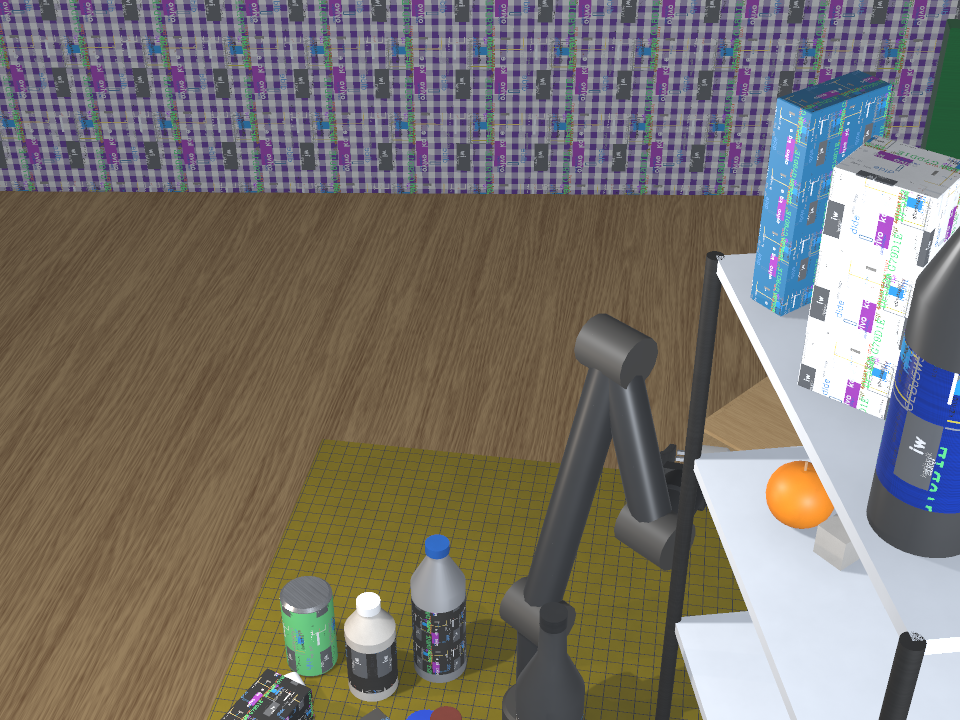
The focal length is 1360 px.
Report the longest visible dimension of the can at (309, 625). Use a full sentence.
In real life, the can at (309, 625) is about 0.13m long.
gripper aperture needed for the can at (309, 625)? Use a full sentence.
The span of the can at (309, 625) from edge to edge is 0.06m.
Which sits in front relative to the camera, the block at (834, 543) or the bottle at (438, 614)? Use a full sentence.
Of the bottle at (438, 614) and the block at (834, 543), the one nearer the lens is the block.
